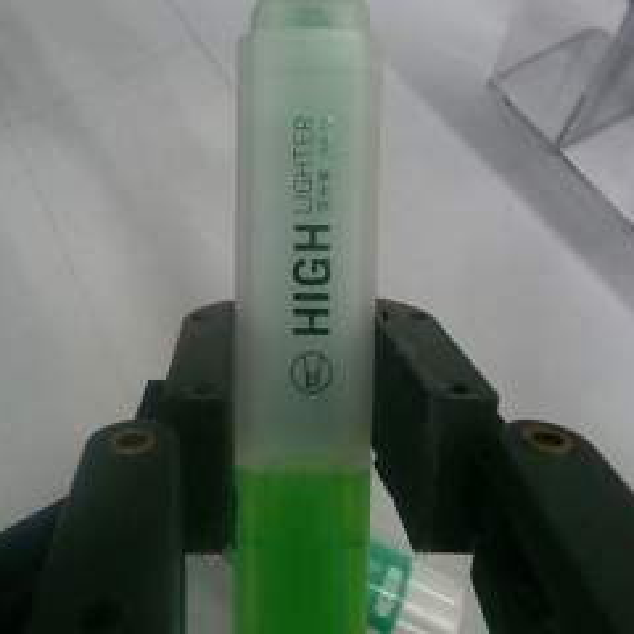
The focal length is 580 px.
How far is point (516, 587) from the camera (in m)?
0.065
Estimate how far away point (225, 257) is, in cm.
21.2
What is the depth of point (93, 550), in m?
0.055
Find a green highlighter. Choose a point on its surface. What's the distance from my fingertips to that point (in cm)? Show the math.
Where the fingertips would meet: at (297, 360), depth ≈ 11.2 cm
Green highlighter: at (310, 54), depth ≈ 7.8 cm
Forward = object depth − fingertip depth = 7.8 − 11.2 = -3.4 cm
Right of the fingertips ≈ -0.1 cm
Down from the fingertips ≈ -4.4 cm
Straight-line distance = √(forward² + right² + down²) = √((-3.4)² + (-0.1)² + (-4.4)²) = 5.6 cm
